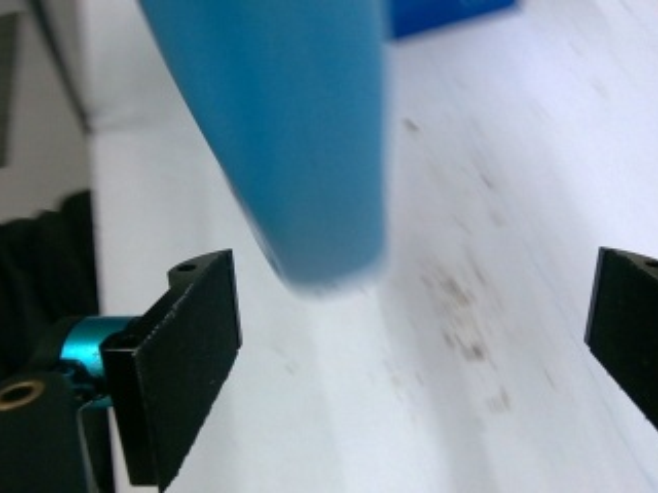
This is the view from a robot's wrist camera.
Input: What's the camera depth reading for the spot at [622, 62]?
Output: Approx. 0.345 m
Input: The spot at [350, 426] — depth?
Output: Approx. 0.275 m
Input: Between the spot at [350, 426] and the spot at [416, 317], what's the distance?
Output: Approx. 0.080 m
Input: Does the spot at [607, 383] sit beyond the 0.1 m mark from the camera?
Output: Yes
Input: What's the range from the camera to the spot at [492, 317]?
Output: Approx. 0.286 m
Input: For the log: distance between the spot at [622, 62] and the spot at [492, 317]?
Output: Approx. 0.245 m
